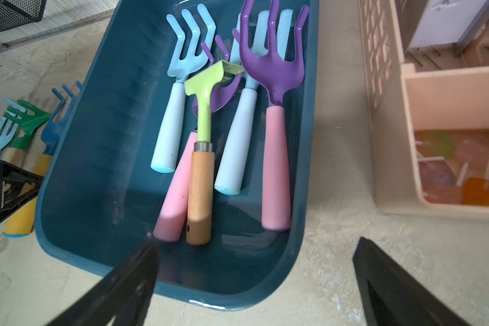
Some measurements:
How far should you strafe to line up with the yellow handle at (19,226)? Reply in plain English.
The off-center distance of the yellow handle at (19,226) from the gripper centerline is 313 mm left.
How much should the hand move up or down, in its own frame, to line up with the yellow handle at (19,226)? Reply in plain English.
In gripper coordinates, the vertical correction needed to align with the yellow handle at (19,226) is 133 mm down.
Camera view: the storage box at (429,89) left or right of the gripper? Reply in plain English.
The storage box at (429,89) lies to the gripper's right.
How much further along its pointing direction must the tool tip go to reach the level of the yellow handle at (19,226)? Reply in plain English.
Moving straight along its axis, the tool tip reaches the level of the yellow handle at (19,226) after 132 mm.
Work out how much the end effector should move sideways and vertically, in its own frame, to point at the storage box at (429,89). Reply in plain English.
In gripper coordinates, pointing the fingers straight at the storage box at (429,89) calls for a shift of 97 mm right and 56 mm up.
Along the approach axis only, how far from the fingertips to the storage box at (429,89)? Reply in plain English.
The storage box at (429,89) lies ahead of the gripper tips, along the gripper axis, by 57 mm.
